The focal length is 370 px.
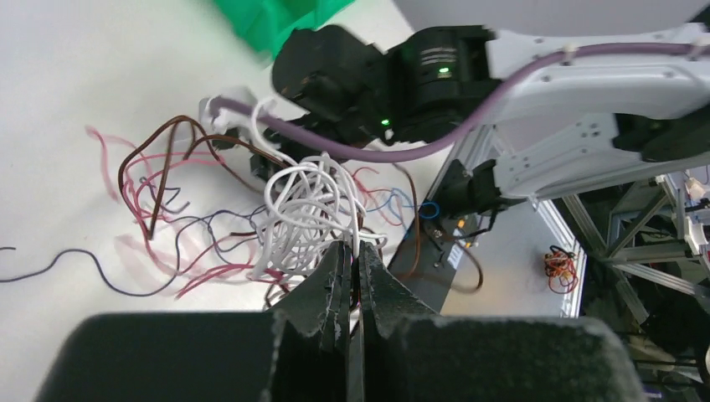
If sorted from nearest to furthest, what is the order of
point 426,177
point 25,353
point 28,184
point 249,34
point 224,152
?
point 25,353 → point 28,184 → point 224,152 → point 249,34 → point 426,177

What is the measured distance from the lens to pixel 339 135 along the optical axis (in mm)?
330

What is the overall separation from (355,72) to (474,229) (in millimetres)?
540

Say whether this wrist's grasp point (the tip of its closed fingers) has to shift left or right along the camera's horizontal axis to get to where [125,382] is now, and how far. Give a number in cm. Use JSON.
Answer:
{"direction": "left", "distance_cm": 1.7}

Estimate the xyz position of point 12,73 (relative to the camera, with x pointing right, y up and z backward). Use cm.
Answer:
(-32.7, 12.1, -33.1)

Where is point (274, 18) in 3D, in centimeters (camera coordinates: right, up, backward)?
(-11.1, 23.1, -45.0)

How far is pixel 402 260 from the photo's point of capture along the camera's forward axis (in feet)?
1.946

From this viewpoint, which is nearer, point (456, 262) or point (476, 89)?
point (476, 89)

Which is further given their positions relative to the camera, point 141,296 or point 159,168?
point 159,168

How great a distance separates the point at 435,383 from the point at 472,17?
2.816 ft

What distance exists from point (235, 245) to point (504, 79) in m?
0.332

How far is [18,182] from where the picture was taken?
0.315m

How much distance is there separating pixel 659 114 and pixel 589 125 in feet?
0.513

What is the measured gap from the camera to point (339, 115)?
30.7 centimetres

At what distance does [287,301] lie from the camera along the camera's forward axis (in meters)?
0.083

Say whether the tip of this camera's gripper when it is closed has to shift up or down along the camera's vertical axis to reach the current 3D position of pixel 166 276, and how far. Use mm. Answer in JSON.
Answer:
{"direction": "down", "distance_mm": 59}

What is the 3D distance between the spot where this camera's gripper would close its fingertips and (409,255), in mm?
469

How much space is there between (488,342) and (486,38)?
0.296 metres

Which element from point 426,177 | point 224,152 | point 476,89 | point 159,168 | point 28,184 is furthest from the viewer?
point 426,177

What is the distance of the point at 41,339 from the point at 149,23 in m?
0.350

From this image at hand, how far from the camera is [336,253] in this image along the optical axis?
0.120 metres

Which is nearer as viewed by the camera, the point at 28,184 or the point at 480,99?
the point at 480,99

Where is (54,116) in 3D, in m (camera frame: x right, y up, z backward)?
(-0.299, 0.083, -0.342)

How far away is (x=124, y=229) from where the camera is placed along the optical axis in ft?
1.171

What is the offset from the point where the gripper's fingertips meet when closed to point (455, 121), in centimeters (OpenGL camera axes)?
(7.4, 8.2, -12.9)

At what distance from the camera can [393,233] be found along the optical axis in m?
0.592

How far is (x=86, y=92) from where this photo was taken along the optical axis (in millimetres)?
364
